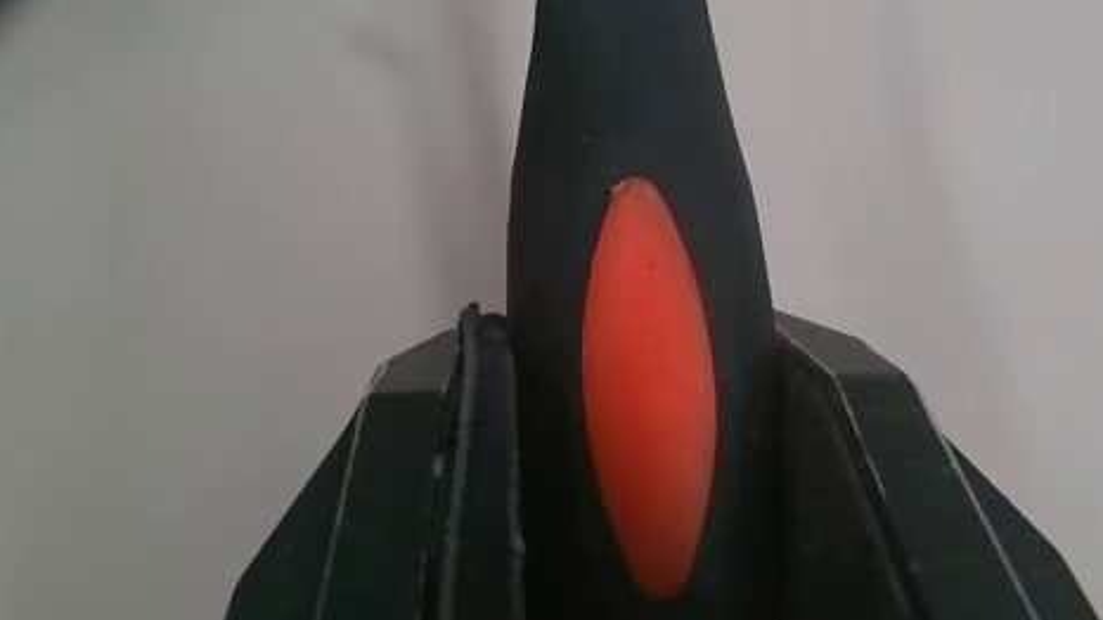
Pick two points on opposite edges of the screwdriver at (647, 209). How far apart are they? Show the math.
Actual size ~ 2.2 cm
Edges: (510, 217), (753, 204)
Apparent size = sqrt((753 - 510)**2 + (217 - 204)**2) = 243 px
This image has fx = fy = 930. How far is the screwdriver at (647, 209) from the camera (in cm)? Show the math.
Depth = focal length * actual size / apparent size = 930 * 2.2 / 243 = 8.4 cm
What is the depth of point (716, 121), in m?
0.087
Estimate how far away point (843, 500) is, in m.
0.067
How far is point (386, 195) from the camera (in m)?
0.171
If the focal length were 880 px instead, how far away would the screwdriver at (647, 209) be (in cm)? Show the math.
Depth = focal length * actual size / apparent size = 880 * 2.2 / 243 = 8.0 cm
